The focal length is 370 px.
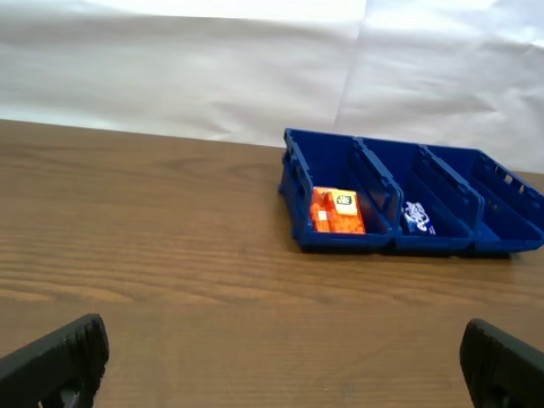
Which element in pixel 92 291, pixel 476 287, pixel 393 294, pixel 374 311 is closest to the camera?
pixel 92 291

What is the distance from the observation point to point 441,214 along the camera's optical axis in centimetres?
44.2

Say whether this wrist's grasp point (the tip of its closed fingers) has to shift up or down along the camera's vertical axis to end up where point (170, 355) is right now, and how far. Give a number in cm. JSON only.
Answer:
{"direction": "down", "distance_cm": 7.5}

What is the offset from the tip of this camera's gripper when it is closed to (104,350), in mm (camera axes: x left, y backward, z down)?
(48, -5, 5)

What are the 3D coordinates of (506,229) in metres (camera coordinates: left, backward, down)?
(-0.301, -0.465, 0.033)

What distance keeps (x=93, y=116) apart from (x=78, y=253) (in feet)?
0.967

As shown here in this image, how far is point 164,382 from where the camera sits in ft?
0.825

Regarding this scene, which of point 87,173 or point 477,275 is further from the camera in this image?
point 87,173

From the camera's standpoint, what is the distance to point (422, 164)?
49.0 centimetres

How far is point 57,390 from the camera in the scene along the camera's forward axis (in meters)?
0.084

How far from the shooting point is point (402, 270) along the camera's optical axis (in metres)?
0.395

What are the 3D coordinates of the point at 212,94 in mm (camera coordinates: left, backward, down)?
(90, -559, -166)

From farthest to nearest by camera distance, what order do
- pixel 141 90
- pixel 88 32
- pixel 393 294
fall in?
pixel 141 90
pixel 88 32
pixel 393 294

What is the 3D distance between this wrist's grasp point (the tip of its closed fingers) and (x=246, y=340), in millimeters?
208

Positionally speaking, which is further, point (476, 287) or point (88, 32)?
point (88, 32)

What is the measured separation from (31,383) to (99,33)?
53.5cm

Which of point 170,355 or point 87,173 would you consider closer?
point 170,355

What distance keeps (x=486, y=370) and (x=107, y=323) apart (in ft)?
0.897

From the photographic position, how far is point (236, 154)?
56.8 centimetres

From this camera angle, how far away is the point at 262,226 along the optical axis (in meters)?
0.424

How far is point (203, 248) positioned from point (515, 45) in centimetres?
58.0

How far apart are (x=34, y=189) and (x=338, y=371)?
37.1 centimetres

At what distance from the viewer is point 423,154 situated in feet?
1.605

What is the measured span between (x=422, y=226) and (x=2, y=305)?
417 millimetres

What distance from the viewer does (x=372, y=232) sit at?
0.413 metres

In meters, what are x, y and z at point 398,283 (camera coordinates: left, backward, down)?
(-0.130, -0.376, 0.082)

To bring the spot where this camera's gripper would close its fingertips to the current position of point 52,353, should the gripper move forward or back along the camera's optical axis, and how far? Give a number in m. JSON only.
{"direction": "back", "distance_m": 0.017}
